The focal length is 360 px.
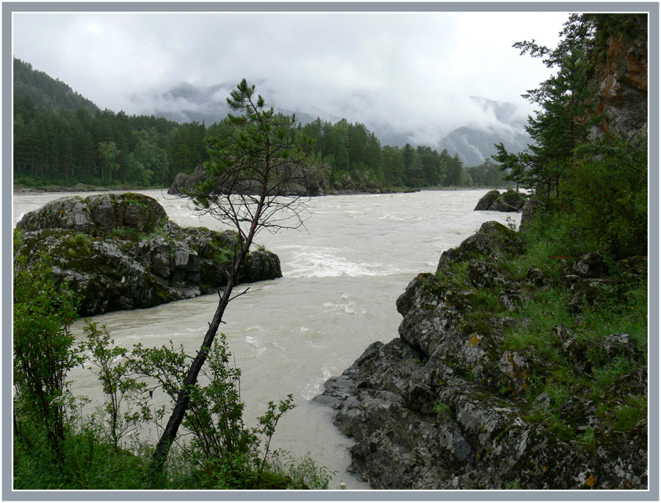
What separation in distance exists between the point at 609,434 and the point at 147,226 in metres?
16.6

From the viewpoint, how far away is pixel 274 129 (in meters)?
5.91

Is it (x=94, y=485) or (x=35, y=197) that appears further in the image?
(x=35, y=197)

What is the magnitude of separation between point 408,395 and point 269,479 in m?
2.82

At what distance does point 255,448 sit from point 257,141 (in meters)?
4.31

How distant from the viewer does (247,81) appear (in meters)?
5.59

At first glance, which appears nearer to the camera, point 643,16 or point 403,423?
point 403,423

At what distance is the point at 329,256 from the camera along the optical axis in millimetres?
21781

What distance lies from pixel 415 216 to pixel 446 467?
36.7 meters

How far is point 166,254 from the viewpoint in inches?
574

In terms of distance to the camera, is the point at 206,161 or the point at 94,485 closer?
the point at 94,485

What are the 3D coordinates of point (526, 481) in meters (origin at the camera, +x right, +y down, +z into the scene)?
(2.26, 2.64, 4.19)

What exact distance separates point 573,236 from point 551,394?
646 cm

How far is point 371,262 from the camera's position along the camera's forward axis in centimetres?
2056

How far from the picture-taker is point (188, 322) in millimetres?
11656

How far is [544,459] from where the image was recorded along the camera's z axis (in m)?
4.14

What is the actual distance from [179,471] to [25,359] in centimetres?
225

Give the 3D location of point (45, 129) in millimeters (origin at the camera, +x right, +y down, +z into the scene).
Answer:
(-54766, -23330, 69875)

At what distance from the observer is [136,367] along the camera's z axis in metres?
4.61

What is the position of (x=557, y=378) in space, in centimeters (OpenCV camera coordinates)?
(322, 180, 517)

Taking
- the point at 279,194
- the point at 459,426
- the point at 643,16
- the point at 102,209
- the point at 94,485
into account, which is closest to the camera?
the point at 94,485

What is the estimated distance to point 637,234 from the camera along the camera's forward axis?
764 centimetres

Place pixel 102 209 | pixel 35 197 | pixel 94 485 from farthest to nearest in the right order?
pixel 35 197 > pixel 102 209 > pixel 94 485
